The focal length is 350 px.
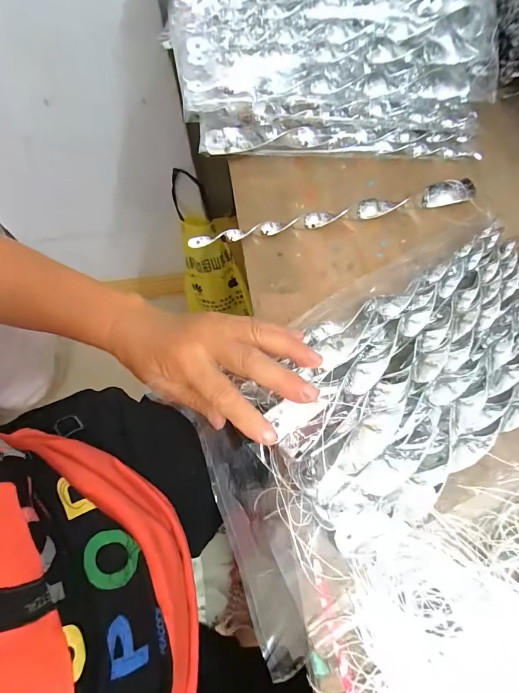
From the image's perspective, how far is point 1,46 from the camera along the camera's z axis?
2.042 feet

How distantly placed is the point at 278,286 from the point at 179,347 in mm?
138

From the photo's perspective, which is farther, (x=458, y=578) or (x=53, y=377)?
(x=53, y=377)

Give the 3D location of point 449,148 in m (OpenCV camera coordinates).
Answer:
(0.209, -0.217, 0.386)

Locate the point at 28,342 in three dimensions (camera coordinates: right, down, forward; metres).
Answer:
(-0.560, -0.011, 0.853)

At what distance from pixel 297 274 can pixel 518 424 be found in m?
0.22

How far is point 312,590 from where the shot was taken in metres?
0.24

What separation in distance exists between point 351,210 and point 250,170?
12.4 cm

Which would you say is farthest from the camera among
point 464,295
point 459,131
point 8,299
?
point 459,131

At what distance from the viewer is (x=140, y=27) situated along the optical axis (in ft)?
1.57

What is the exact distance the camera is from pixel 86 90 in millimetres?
641

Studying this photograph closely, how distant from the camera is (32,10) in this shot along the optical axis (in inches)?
21.77

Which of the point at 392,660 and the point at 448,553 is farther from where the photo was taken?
the point at 448,553

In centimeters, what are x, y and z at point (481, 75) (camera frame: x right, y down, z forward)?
(22.2, -27.0, 35.0)

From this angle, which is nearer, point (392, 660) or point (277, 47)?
point (392, 660)

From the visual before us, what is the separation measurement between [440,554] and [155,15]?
65.7 centimetres

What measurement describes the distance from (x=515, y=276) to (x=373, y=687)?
0.33 metres

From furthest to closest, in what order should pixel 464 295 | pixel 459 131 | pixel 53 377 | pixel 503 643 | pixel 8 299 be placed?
pixel 53 377 > pixel 459 131 > pixel 464 295 > pixel 8 299 > pixel 503 643

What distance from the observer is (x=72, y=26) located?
0.55m

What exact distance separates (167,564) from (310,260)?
0.992 ft

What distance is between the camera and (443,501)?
0.860ft

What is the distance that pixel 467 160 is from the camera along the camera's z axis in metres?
0.39

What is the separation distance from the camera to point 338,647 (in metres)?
0.23
